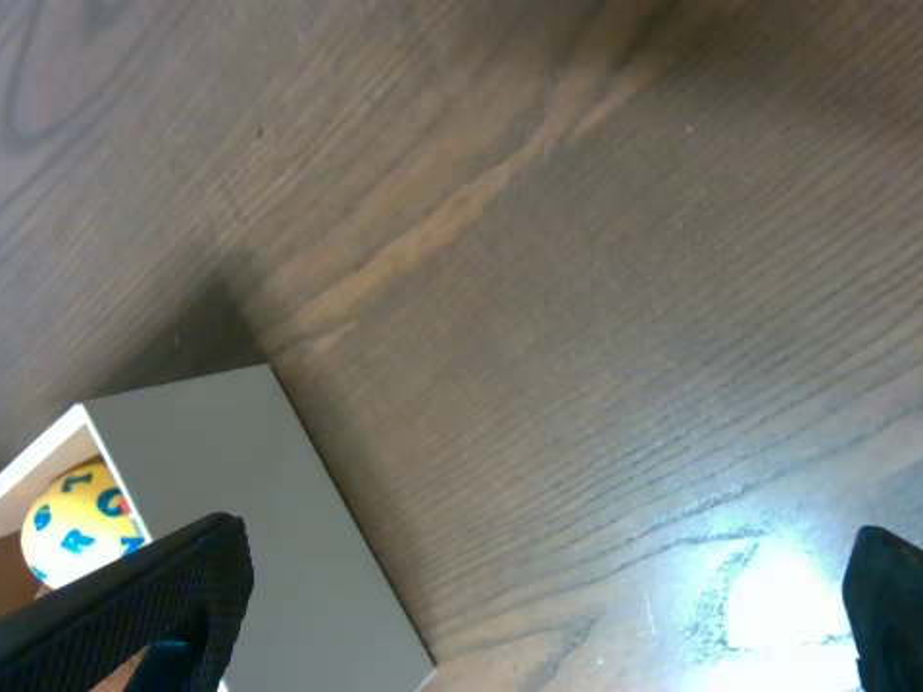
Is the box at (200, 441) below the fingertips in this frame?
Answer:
no
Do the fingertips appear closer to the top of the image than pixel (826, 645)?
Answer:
yes
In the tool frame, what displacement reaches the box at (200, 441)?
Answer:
153 millimetres left, 85 millimetres down and 163 millimetres forward
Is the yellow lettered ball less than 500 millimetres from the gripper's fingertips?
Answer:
yes
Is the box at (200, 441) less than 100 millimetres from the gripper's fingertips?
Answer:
no
